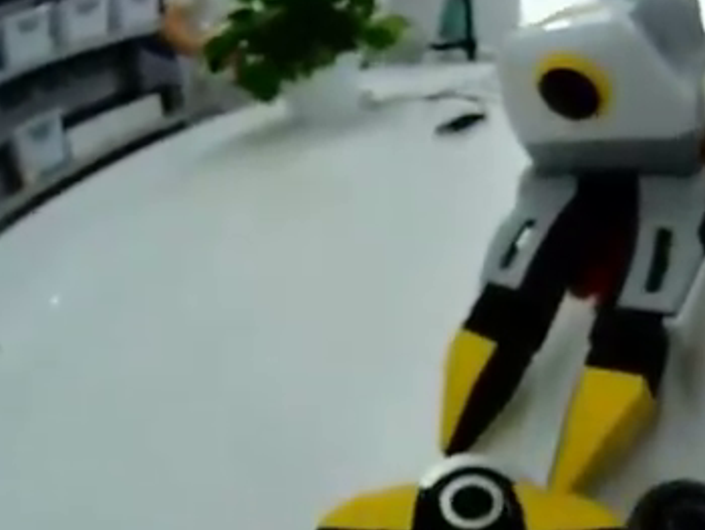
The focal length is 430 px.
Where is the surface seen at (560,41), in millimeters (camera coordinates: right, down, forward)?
(64, -76, 115)

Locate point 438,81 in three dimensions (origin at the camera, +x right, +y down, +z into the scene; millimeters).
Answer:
(214, -509, 1094)

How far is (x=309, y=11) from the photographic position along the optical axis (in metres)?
0.614

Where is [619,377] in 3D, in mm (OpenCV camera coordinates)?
(78, 34, 106)

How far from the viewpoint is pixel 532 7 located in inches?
153.64

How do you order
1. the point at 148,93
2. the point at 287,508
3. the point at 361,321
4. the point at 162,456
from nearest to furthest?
the point at 287,508
the point at 162,456
the point at 361,321
the point at 148,93

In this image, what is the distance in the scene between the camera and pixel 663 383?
14.9 centimetres

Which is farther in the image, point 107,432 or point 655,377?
point 107,432

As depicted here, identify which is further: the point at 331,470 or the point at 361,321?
the point at 361,321

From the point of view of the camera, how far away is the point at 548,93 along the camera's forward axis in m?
0.130

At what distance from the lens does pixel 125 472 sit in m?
0.166

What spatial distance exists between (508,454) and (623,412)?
5.5cm

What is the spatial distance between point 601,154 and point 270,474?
18.2cm

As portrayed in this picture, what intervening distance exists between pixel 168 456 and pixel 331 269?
162 millimetres

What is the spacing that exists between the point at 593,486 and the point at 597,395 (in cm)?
4.4

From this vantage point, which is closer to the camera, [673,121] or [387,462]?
[673,121]

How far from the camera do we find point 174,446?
0.178 metres

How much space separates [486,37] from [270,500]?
5218mm

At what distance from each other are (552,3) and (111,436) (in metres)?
5.201

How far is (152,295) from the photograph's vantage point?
308 mm

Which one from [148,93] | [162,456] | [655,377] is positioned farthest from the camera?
[148,93]

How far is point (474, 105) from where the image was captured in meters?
0.736

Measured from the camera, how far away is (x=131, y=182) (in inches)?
27.22
